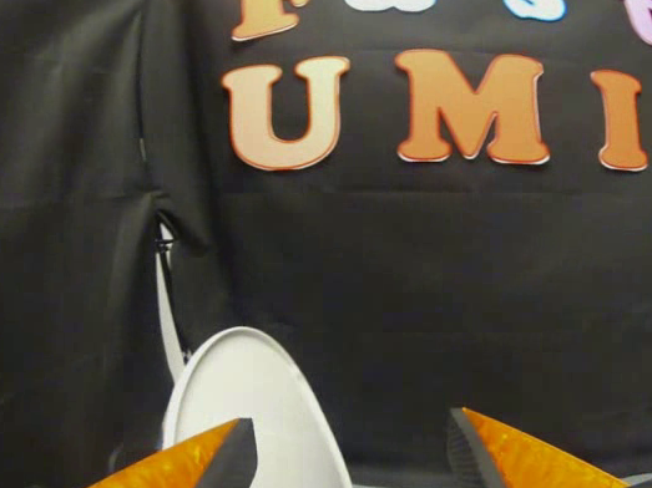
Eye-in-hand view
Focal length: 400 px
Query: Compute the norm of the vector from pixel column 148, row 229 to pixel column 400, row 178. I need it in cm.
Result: about 80.7 centimetres
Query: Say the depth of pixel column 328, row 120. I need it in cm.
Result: about 107.6 centimetres
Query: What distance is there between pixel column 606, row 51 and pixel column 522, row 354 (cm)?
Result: about 113.9 centimetres
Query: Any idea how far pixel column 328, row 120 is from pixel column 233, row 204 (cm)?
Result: about 41.9 centimetres
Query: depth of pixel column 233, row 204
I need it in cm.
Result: about 123.1 centimetres
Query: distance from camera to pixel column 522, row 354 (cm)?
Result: about 110.5 centimetres
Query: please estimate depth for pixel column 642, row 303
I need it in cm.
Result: about 96.4 centimetres
